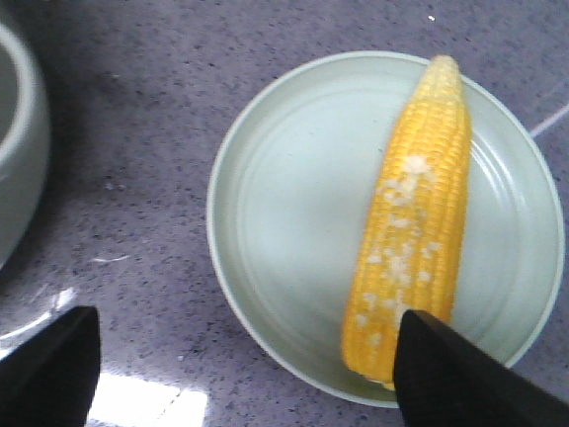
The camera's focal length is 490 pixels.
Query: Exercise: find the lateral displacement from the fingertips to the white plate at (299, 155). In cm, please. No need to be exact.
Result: 3 centimeters to the right
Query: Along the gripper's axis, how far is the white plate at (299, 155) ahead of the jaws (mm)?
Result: 191 millimeters
